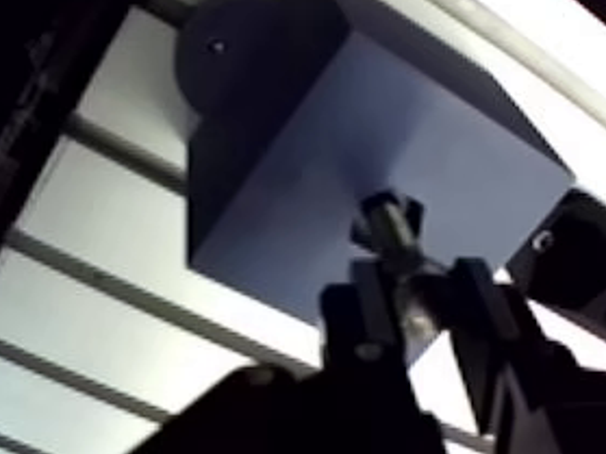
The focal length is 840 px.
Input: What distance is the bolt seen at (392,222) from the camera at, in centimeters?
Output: 19.9
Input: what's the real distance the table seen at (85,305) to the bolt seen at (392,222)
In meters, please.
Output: 0.147
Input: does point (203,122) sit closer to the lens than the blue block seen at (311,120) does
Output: nope
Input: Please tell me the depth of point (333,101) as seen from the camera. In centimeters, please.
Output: 19.2
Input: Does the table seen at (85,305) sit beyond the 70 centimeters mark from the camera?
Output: nope
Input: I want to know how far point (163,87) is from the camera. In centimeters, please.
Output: 26.0
